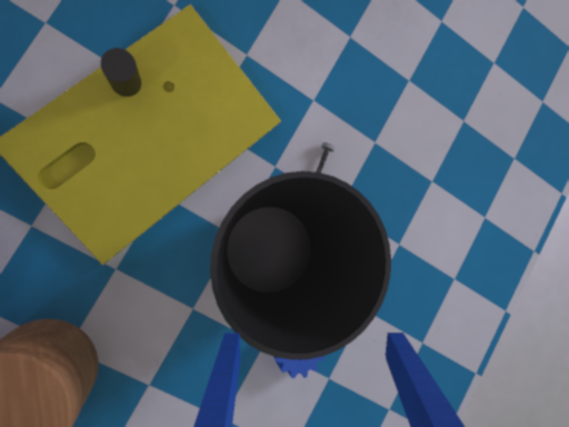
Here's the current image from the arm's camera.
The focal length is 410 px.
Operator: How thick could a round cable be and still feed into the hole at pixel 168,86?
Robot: 0.7 cm
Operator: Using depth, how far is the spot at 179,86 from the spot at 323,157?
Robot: 10.6 cm
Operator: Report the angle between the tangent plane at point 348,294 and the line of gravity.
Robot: 9 degrees
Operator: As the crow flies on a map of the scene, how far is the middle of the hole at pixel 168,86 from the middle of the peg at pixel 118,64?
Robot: 2.5 cm
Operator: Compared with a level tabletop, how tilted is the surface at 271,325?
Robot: 81 degrees
